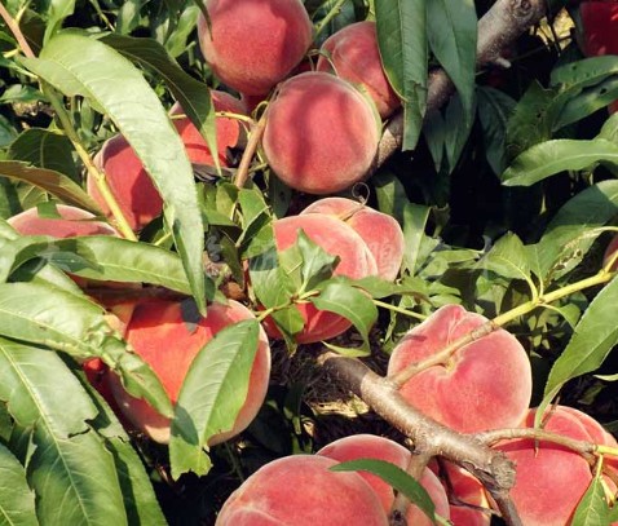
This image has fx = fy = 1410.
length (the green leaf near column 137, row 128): 13.4 cm
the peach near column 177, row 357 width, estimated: 7.8 cm
